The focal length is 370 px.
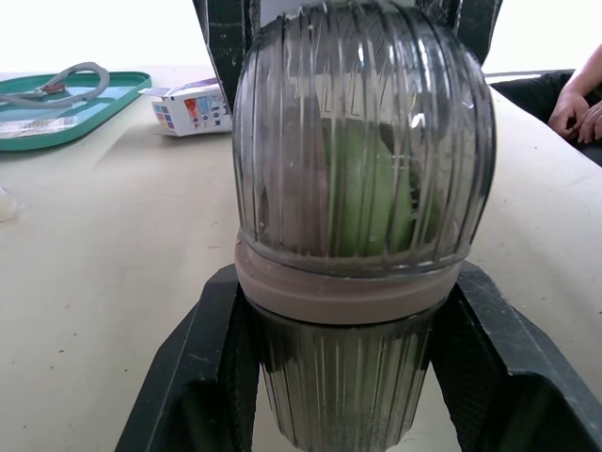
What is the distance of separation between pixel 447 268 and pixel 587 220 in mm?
193

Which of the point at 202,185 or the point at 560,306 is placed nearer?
the point at 560,306

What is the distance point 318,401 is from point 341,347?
0.74 inches

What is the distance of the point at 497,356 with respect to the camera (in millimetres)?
57

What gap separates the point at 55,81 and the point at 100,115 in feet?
0.424

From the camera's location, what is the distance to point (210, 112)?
1.057 feet

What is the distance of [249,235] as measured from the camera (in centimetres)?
6.3

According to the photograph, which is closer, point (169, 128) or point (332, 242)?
point (332, 242)

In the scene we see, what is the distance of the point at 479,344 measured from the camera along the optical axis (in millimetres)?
60

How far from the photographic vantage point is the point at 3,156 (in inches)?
12.99

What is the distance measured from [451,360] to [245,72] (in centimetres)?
6.7

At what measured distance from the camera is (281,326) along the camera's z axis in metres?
0.066

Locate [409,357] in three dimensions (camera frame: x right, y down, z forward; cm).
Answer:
(2.0, 2.5, 7.1)

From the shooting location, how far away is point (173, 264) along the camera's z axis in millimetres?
193

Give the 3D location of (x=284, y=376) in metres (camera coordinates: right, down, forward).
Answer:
(-0.004, 0.031, 0.076)

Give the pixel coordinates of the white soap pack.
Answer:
[193, 106]

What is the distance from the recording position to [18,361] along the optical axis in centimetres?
15.0

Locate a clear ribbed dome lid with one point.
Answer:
(362,141)
